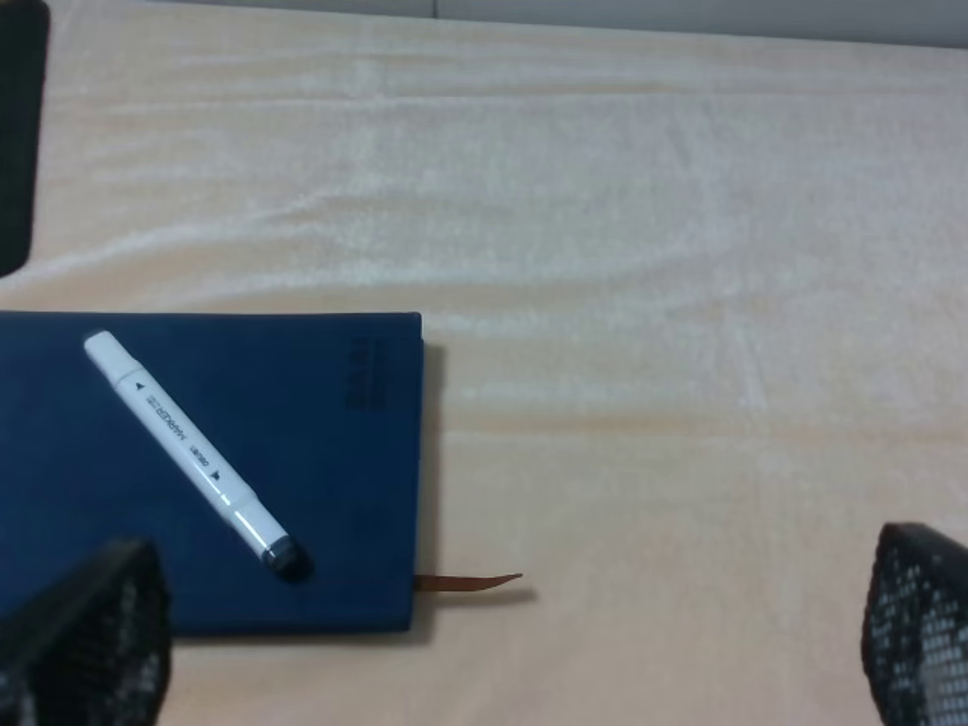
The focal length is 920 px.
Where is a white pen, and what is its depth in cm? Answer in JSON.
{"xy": [173, 430], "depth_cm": 38.8}
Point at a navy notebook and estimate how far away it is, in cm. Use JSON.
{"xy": [307, 400], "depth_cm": 41.6}
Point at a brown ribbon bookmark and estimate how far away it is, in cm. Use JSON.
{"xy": [425, 583], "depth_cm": 37.2}
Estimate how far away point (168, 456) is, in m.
0.40
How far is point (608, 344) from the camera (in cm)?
46.1
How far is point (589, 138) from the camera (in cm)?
56.1
